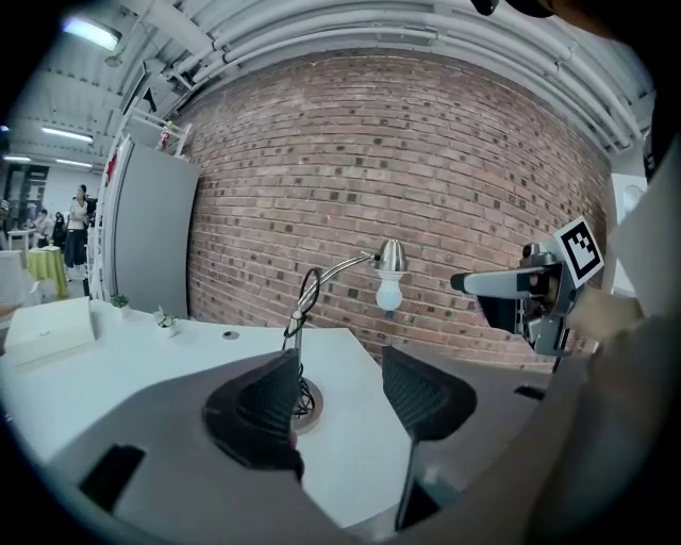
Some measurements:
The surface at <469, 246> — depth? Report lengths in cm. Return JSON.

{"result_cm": 57.9}

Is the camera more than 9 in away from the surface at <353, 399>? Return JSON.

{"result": true}

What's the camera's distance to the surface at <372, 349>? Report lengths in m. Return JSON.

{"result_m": 0.717}

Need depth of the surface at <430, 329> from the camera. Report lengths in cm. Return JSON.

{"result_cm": 65.1}

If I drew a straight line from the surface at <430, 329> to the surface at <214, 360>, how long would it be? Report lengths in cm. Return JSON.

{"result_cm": 81.7}

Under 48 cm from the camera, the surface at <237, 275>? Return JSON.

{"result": false}

